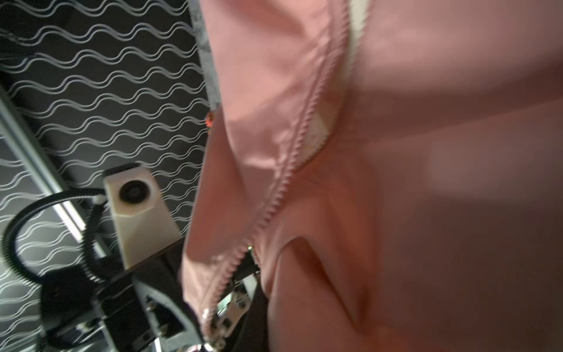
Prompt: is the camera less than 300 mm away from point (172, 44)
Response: no

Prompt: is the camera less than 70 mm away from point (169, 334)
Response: no

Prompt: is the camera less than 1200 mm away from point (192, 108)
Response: yes

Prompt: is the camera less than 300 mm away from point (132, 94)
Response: no

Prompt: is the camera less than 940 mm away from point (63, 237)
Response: yes

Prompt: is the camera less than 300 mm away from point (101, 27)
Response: no

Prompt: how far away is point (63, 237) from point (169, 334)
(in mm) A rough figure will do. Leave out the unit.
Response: 601

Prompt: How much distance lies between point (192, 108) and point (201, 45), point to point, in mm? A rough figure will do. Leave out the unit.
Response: 191

